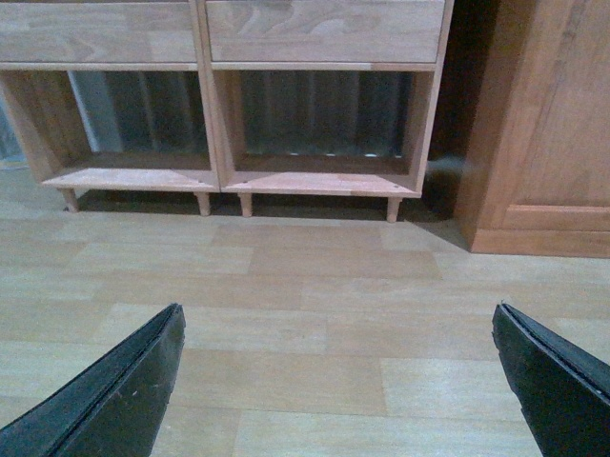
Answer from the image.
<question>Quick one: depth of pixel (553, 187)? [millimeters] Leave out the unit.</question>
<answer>918</answer>
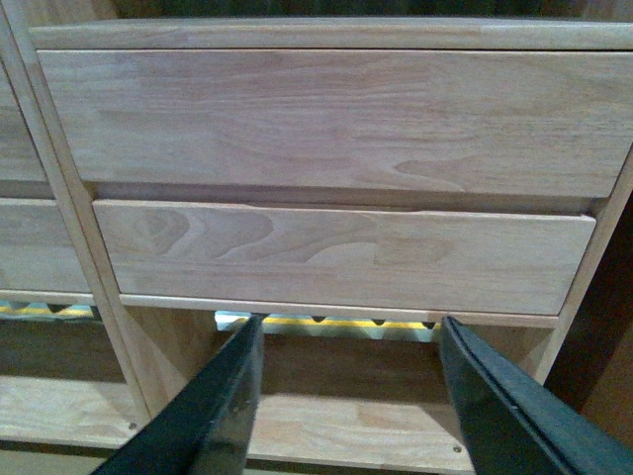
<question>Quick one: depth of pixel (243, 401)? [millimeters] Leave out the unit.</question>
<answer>86</answer>
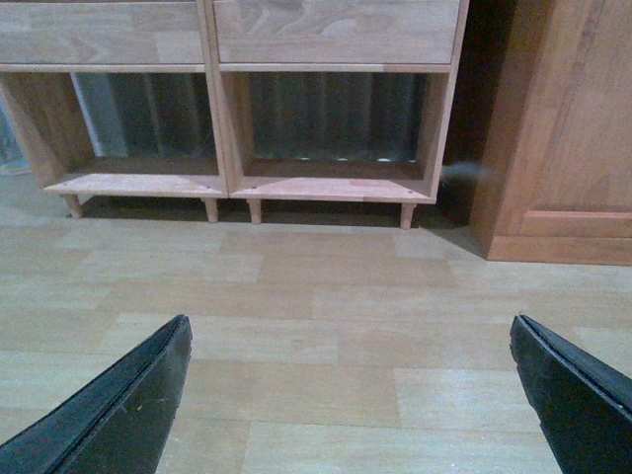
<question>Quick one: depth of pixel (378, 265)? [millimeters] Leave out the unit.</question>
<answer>1026</answer>
